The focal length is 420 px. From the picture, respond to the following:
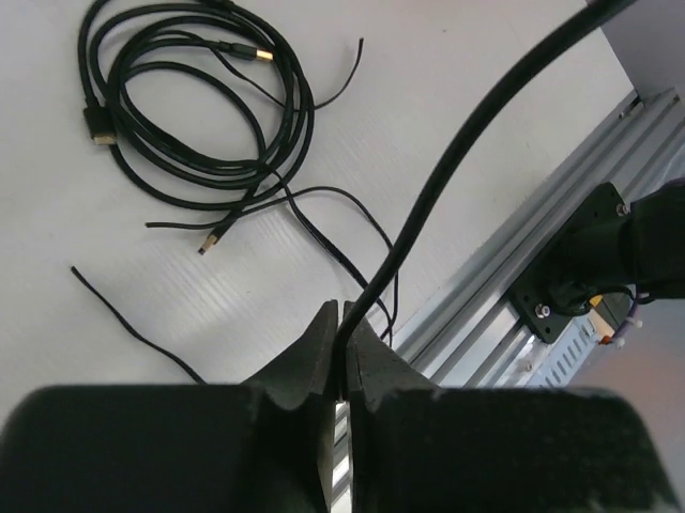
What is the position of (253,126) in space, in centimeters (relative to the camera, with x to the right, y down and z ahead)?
(-7.0, -10.4, 31.8)

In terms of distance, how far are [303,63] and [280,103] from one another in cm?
4.5

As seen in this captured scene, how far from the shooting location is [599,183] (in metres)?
0.472

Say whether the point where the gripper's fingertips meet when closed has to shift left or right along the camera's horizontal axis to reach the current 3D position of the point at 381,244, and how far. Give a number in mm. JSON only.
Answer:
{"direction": "right", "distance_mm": 32}

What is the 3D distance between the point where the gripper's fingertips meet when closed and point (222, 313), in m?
0.169

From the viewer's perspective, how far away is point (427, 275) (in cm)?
36.8

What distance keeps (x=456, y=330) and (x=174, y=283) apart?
0.773ft

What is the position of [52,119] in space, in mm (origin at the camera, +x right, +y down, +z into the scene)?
(-187, -92, 265)

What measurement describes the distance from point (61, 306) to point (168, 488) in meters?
0.279

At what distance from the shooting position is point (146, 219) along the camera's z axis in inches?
11.06

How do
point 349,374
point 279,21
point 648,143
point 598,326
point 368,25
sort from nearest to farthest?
point 349,374
point 279,21
point 368,25
point 598,326
point 648,143

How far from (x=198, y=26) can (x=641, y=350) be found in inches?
21.48

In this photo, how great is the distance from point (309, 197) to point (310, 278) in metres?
0.064

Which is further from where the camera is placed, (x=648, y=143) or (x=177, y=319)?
(x=648, y=143)

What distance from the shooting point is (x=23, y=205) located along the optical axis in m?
0.254

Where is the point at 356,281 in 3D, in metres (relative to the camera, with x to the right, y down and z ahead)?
(0.009, 0.015, 0.337)

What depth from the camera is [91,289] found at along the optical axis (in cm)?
26.3

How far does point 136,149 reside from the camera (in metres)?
0.269

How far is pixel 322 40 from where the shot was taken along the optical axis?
1.147 ft

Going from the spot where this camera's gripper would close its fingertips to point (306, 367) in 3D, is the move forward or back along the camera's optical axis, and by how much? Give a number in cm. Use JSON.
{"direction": "back", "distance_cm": 6.2}

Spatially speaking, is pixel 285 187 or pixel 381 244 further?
pixel 381 244

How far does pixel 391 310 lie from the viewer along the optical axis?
1.145 ft

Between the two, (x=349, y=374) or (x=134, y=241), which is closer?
(x=349, y=374)

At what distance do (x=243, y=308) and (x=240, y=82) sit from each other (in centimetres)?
17.1

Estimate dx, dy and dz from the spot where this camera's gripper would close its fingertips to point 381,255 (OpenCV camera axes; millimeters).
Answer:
(32, -23, 201)

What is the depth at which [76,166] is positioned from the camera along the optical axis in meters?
0.268

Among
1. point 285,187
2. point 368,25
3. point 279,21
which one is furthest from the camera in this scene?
point 368,25
